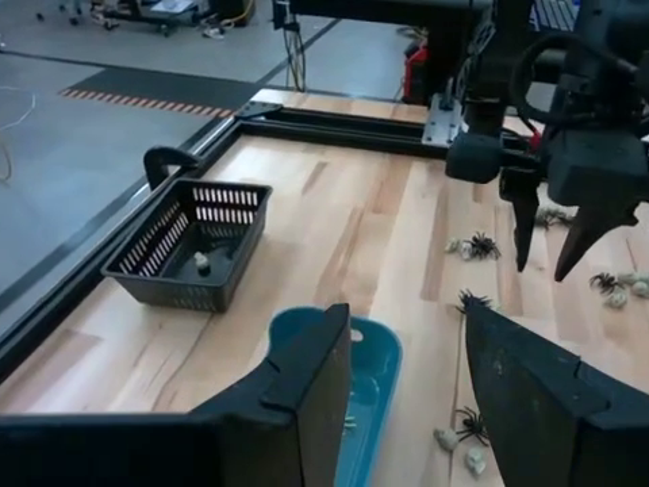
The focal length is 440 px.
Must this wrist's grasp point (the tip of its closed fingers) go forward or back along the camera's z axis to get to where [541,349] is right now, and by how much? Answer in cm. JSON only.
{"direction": "back", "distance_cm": 3.2}

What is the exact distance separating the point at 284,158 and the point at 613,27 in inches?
18.17

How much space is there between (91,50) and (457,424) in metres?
4.227

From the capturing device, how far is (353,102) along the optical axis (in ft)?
2.468

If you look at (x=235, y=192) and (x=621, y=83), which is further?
(x=235, y=192)

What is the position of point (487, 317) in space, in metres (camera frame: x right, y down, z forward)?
(0.036, 0.016, 0.093)

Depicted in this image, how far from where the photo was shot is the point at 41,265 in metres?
1.775

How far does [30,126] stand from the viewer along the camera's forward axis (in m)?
2.687

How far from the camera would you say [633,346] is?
1.197 feet

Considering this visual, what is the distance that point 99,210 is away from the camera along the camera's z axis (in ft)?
6.690

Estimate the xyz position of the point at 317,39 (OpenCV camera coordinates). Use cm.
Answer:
(-5.5, -169.6, 367.9)

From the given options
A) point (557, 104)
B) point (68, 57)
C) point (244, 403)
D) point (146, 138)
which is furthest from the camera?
point (68, 57)

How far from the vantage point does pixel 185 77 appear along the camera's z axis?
322.6cm

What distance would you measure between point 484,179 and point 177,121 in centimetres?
267.4

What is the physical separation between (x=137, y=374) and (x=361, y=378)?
0.186m

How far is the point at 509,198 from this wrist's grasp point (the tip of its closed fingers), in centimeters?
24.7

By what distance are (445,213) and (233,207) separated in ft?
0.823

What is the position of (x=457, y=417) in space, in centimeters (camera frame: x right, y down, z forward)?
(10.3, 13.4, 32.7)

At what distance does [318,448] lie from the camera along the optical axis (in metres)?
0.068

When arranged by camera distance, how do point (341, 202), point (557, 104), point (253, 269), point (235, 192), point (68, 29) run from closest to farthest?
point (557, 104) < point (253, 269) < point (235, 192) < point (341, 202) < point (68, 29)

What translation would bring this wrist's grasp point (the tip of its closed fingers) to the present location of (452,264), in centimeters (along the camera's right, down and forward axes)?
(11.6, 0.2, 35.1)

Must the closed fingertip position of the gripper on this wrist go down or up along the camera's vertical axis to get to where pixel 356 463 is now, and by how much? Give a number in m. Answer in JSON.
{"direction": "down", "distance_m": 0.134}

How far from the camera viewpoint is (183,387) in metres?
0.364

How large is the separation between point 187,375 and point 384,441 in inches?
6.69

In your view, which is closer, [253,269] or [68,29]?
[253,269]

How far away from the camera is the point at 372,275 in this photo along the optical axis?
45.1cm

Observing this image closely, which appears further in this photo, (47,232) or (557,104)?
(47,232)
